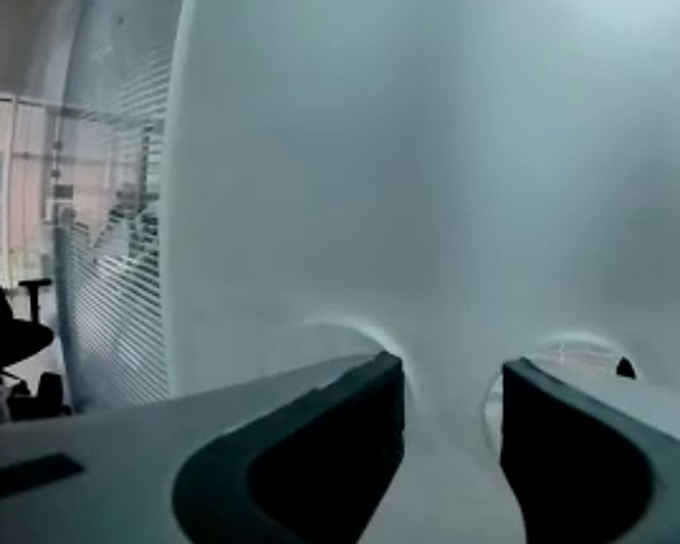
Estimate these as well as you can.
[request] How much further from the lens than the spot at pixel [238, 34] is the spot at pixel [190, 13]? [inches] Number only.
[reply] 3.7
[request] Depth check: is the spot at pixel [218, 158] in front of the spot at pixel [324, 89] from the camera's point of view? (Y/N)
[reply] N.
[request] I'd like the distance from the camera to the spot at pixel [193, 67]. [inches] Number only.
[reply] 25.2
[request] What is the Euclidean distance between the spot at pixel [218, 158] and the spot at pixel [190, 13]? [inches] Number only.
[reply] 12.6
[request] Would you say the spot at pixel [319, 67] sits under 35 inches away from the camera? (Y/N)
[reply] Y.
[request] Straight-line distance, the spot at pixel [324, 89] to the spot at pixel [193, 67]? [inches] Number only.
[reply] 13.8
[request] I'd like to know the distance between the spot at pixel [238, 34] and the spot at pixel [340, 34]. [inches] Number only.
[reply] 9.1
